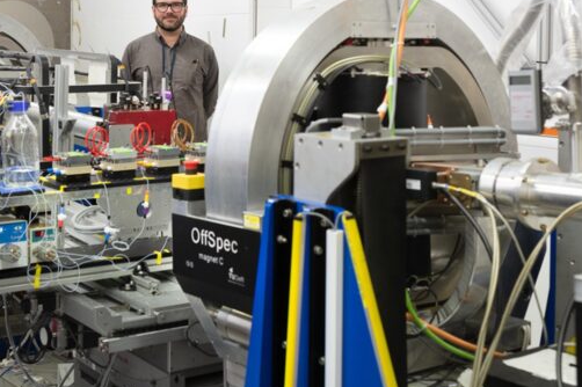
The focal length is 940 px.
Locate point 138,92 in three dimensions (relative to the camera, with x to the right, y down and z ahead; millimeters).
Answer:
(-614, -409, 3776)

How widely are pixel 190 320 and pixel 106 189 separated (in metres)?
0.54

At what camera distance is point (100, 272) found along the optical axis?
2930 millimetres

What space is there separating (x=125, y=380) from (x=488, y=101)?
5.00 ft

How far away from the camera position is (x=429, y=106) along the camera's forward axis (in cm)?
215

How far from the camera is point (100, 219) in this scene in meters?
3.10

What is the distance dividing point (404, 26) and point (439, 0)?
281cm

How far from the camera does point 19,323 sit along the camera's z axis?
4.96 meters

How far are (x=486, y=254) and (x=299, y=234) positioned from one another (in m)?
0.63

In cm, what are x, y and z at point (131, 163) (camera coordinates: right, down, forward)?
(-51, -10, 302)

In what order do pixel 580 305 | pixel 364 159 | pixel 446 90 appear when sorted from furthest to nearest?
pixel 446 90
pixel 364 159
pixel 580 305

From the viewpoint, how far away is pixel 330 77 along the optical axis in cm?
190

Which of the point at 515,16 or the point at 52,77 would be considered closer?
the point at 515,16

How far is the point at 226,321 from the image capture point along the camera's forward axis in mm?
1882

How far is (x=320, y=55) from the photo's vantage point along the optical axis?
1.88 m

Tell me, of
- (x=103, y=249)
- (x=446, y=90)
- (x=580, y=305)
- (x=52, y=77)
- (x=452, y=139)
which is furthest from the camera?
(x=52, y=77)

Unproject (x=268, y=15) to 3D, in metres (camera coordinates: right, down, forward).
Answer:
(-0.13, -1.02, 5.41)

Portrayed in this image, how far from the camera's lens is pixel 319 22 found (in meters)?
1.88

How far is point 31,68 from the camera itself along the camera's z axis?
142 inches

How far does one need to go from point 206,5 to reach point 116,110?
2425mm

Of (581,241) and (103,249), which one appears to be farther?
(103,249)

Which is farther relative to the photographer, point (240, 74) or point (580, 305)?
point (240, 74)

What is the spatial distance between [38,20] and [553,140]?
192 inches
